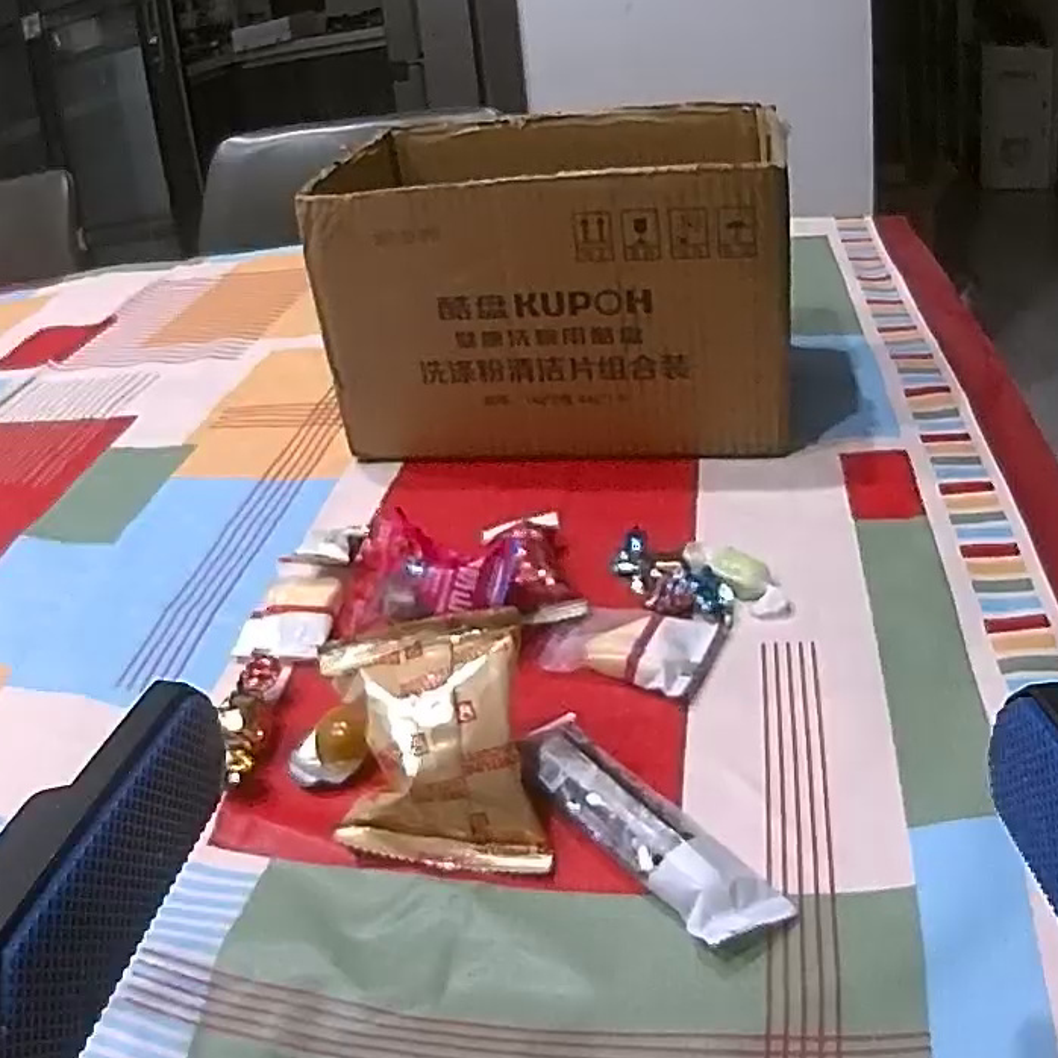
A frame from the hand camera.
Estimate the cardboard box at (522,285)'s real width, not how big it looks in the image.
a: 15.6 centimeters
b: 22.9 centimeters
b
Range to the cardboard box at (522,285)?
a: 8.6 centimeters
b: 43.2 centimeters
c: 14.7 centimeters
d: 25.2 centimeters
b
